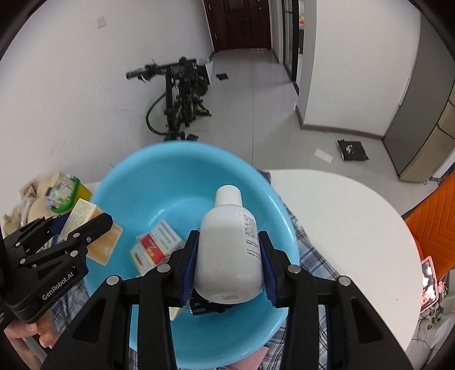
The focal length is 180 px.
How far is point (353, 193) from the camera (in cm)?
32.2
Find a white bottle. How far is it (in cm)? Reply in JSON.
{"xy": [228, 274], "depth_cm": 8.0}
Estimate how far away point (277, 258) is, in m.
0.09
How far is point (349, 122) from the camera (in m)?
1.22
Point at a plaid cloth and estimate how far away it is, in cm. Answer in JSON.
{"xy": [313, 262], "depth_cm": 24.3}
